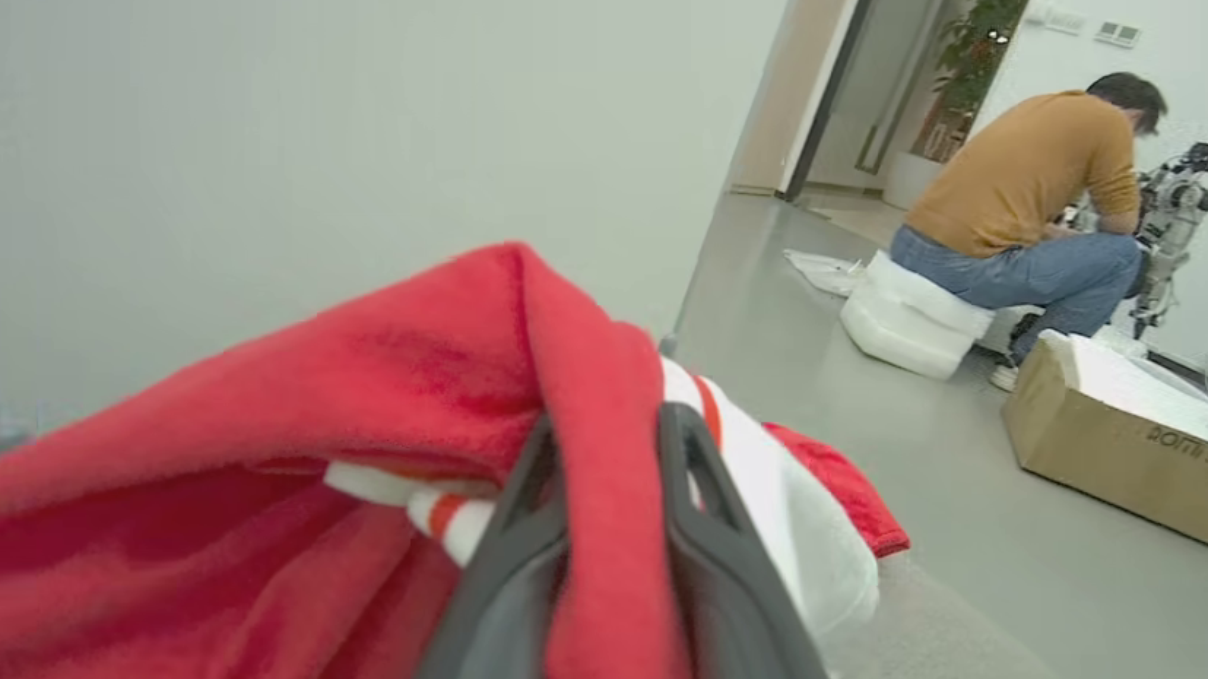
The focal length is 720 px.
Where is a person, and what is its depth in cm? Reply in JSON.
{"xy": [1036, 199], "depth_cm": 193.6}
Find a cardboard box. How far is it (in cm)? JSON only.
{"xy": [1138, 476], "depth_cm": 166.3}
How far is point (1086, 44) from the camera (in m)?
2.964
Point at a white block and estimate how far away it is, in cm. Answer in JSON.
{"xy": [903, 323], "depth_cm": 214.3}
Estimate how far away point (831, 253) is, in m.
3.341
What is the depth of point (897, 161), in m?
4.721
